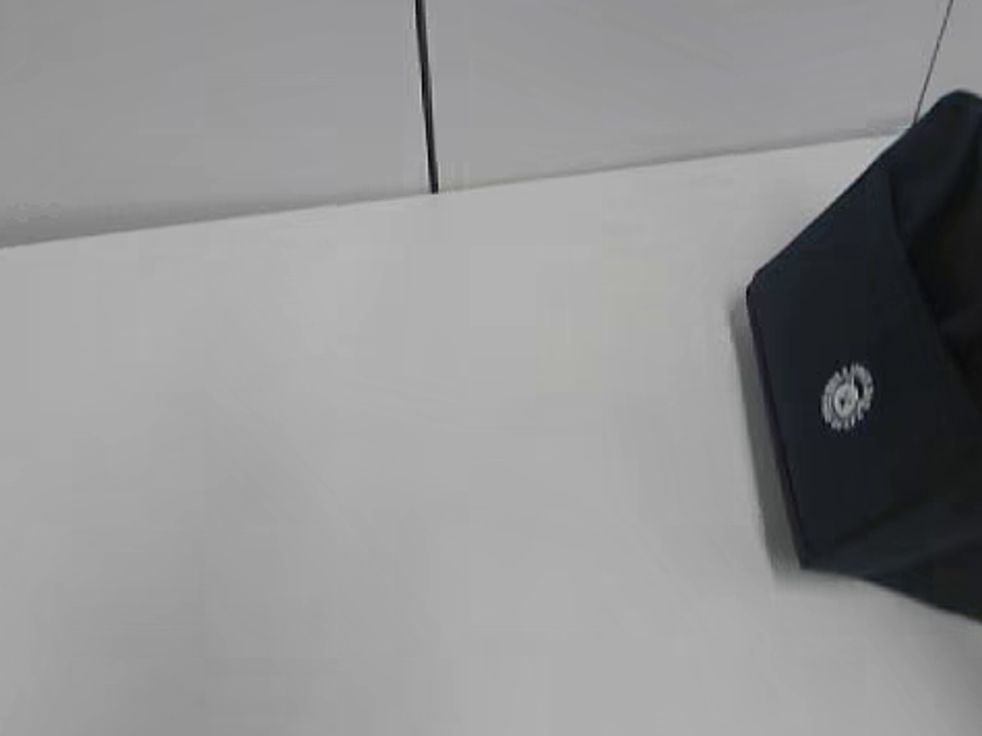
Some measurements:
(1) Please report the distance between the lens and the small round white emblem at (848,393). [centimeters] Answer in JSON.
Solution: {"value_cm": 53.7}
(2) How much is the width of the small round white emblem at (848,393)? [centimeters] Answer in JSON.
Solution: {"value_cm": 3.6}
